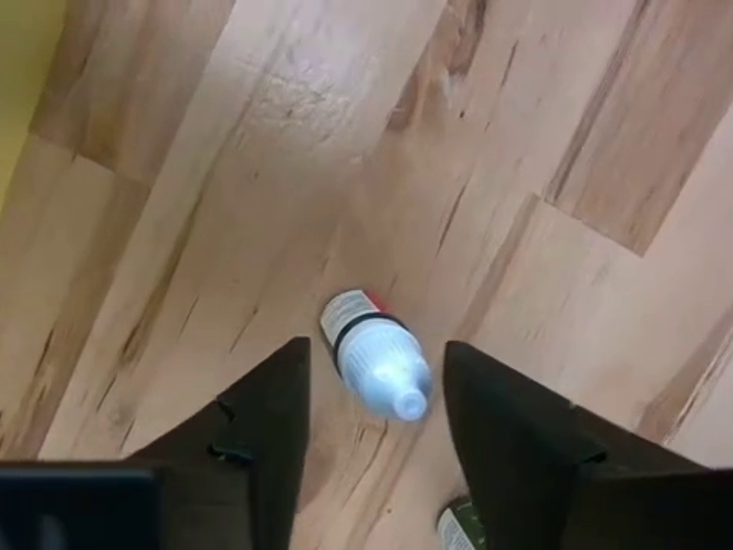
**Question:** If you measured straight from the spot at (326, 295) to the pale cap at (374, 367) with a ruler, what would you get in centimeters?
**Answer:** The distance is about 3.9 centimeters.

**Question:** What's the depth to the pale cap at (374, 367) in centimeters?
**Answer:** I'd estimate 9.5 centimeters.

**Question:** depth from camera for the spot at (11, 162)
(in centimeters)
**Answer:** Somewhere near 10.6 centimeters.

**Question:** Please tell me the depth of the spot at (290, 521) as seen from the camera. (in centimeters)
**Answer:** Somewhere near 8.7 centimeters.

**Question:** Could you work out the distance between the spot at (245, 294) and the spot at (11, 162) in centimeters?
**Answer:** I'd say 6.0 centimeters.

